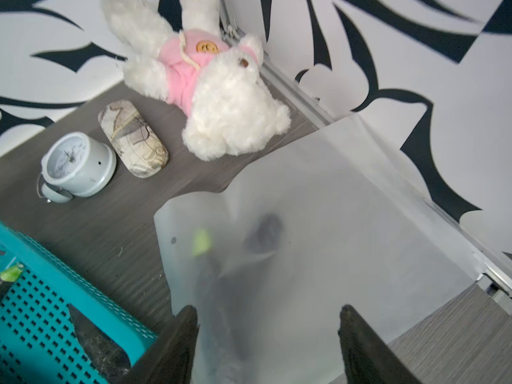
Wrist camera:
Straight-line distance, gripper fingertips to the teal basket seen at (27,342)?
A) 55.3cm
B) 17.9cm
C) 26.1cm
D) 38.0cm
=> D)
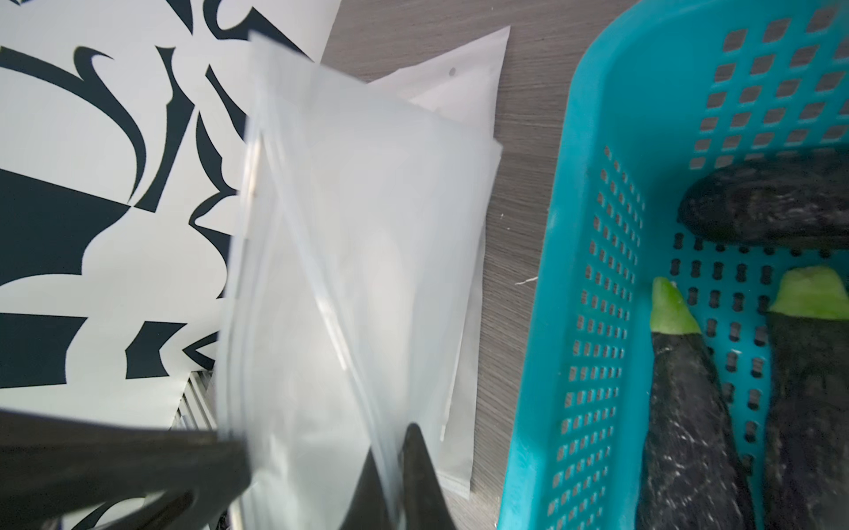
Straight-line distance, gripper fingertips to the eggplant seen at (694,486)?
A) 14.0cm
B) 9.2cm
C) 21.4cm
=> A)
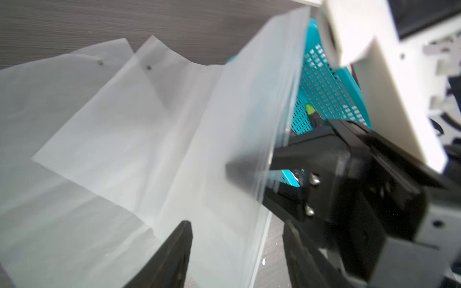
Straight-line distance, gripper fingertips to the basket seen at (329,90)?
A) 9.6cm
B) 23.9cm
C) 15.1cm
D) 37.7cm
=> D)
